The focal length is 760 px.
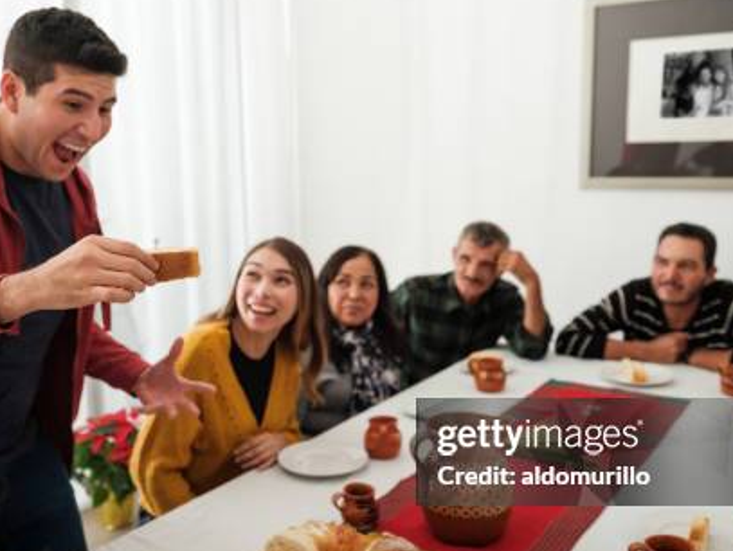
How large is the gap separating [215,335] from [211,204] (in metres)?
1.92

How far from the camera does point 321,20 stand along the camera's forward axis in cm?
436

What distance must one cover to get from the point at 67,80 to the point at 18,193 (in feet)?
0.94

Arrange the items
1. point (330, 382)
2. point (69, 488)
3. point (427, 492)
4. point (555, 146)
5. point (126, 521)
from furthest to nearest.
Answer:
1. point (555, 146)
2. point (126, 521)
3. point (330, 382)
4. point (69, 488)
5. point (427, 492)

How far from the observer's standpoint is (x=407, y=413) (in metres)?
2.10

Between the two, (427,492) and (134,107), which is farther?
(134,107)

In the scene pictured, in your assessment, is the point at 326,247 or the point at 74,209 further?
the point at 326,247

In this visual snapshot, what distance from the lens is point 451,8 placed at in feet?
13.2

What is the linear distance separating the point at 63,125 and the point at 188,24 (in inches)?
90.4

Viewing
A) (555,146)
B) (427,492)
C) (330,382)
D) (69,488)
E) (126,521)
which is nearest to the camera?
(427,492)

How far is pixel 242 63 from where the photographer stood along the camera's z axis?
3.98m

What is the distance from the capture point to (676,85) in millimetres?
3576

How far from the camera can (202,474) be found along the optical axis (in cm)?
190

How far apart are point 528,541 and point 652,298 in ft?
5.98

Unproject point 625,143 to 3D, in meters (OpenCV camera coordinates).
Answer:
(1.21, -0.62, 3.71)

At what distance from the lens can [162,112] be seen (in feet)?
11.2

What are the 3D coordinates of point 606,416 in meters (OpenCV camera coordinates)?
(0.62, 0.37, 2.03)

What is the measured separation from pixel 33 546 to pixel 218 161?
248 cm

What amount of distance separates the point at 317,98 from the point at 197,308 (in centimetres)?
150

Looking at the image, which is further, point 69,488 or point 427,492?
point 69,488

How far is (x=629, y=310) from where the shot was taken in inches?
117

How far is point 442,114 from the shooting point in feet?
13.5

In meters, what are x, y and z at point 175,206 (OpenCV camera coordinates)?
(-0.89, -0.32, 3.52)
